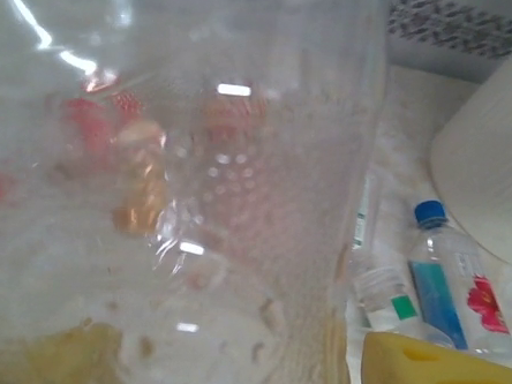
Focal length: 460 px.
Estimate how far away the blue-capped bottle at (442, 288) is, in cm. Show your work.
True size ≈ 6.2 cm
Edges: (419, 297), (484, 273)
Size in the image = √((484 − 419)² + (297 − 273)²) = 69 px
Depth = focal length × true size ÷ size in the image = 460 × 6.2 ÷ 69 = 41.3 cm
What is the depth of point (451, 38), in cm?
67.2
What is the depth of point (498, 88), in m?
0.479
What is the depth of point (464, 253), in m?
0.426
